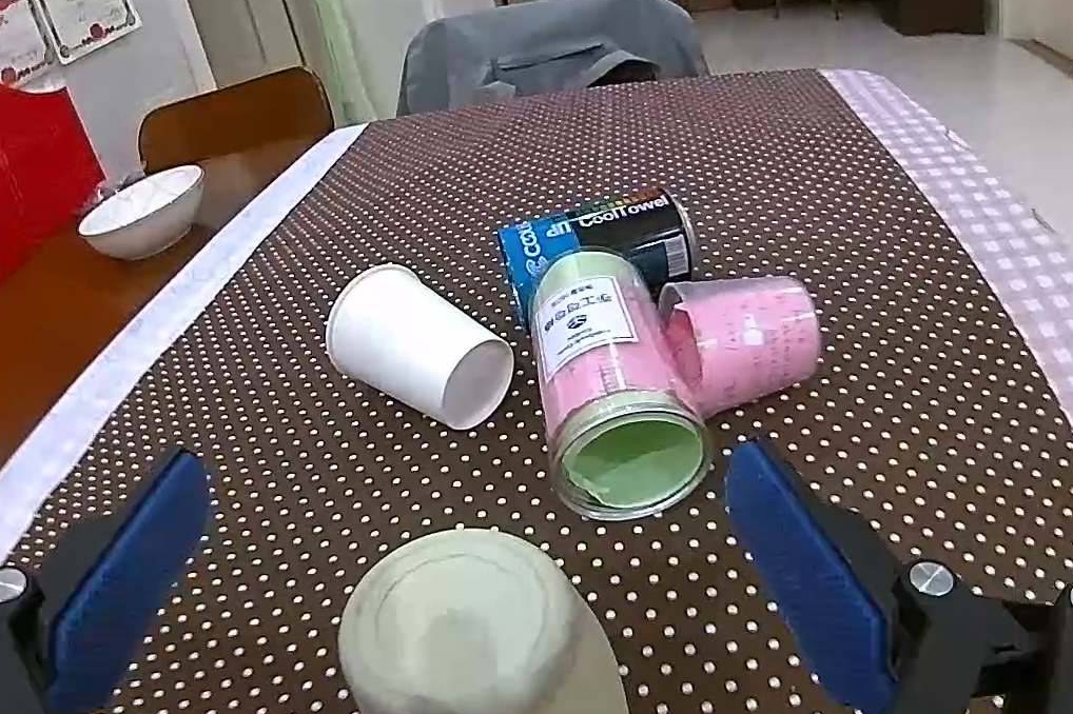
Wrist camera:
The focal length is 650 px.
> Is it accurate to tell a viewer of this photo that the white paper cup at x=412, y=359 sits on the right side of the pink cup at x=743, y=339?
no
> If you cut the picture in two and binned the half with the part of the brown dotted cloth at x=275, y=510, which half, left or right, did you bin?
left
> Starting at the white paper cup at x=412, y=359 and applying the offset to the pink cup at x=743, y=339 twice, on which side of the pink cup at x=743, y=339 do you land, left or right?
right
